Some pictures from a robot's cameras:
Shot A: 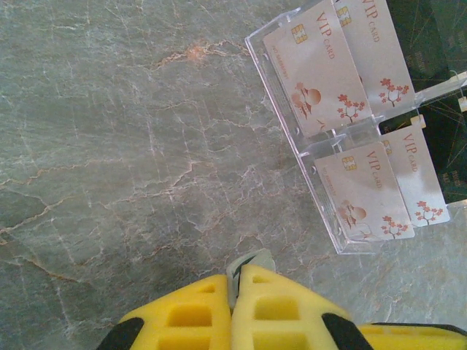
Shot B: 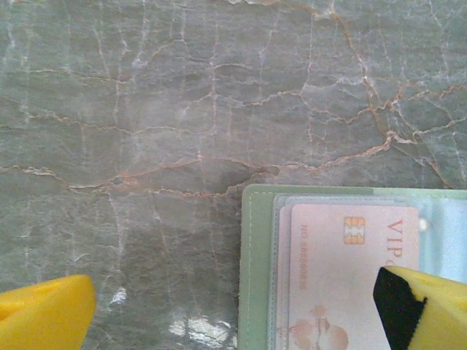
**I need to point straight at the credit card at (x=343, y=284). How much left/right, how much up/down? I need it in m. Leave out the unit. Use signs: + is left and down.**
[-0.047, +0.023]

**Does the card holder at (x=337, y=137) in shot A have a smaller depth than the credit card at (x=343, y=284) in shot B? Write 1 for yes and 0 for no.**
0

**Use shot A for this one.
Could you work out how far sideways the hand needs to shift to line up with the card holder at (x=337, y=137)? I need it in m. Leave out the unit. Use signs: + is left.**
-0.082

